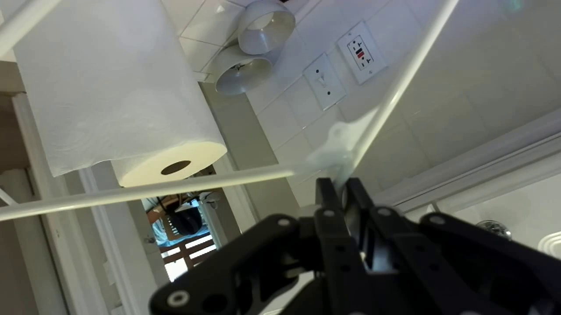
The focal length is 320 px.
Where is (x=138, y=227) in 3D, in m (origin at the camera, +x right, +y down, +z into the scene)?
(-1.285, 0.612, 2.867)

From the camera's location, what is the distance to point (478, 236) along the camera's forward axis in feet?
0.357

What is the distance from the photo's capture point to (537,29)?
0.499m

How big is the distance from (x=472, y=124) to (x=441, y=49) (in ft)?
0.482

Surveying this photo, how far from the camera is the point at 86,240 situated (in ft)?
5.390

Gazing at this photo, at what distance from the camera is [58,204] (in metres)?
0.155

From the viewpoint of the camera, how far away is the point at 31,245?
2.372 metres

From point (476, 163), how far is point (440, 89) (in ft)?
0.546

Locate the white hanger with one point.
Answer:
(371, 135)

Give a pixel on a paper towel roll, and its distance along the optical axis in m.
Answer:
(118, 91), 0.402 m

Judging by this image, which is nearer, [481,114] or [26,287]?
[481,114]

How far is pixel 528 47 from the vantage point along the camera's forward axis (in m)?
0.508

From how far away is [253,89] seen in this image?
86.7cm

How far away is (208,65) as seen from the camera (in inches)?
30.07

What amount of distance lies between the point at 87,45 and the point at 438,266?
0.463 meters

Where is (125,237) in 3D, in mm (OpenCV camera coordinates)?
(-755, 377, 1548)

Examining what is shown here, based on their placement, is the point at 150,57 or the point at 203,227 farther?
the point at 203,227

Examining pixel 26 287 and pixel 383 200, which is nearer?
pixel 383 200

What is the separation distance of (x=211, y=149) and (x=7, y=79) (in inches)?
73.04
